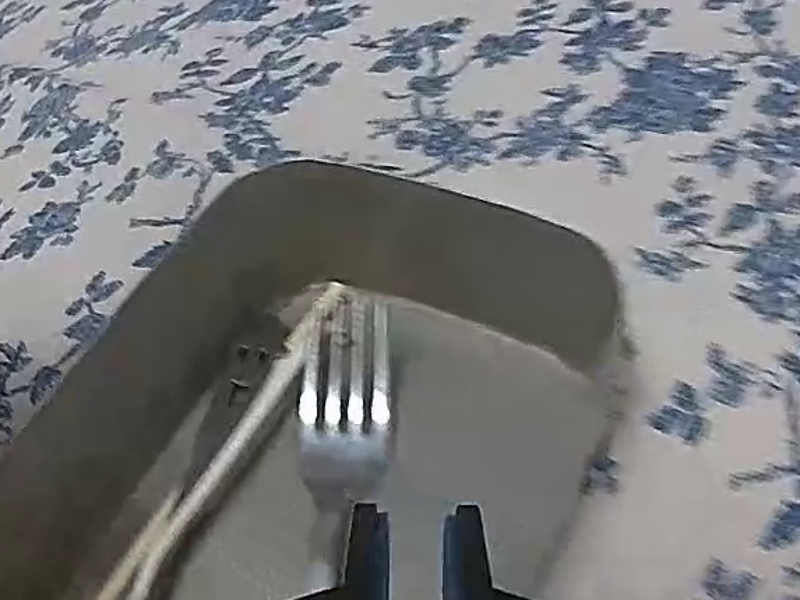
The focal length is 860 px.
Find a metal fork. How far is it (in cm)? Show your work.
Location: (349, 355)
Endpoints: (299, 441), (391, 441)
Size in the image = 391 − 299 = 92 px
Real size ≈ 2.7 cm
Depth = focal length × real size / size in the image = 860 × 2.7 / 92 = 25.2 cm
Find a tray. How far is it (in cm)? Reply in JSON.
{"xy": [504, 335], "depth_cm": 26.2}
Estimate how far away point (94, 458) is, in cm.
22.6
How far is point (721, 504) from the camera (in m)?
0.222
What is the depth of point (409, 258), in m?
0.261
